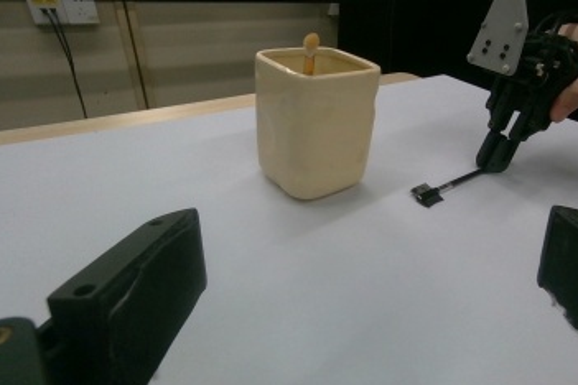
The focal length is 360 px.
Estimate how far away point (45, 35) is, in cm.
109.8
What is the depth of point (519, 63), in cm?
32.3
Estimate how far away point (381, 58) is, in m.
1.54
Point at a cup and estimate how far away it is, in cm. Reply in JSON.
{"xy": [315, 109], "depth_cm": 25.8}
